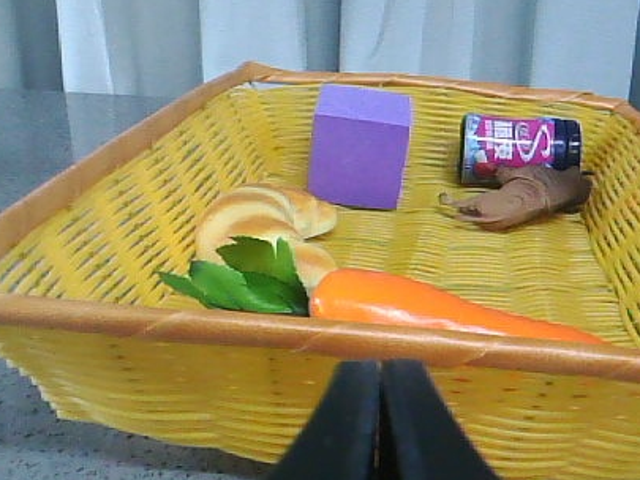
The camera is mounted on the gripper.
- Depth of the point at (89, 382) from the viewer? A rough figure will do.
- Approximately 25 centimetres.
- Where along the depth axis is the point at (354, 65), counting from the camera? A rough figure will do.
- Around 74 centimetres.
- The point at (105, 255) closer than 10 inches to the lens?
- no
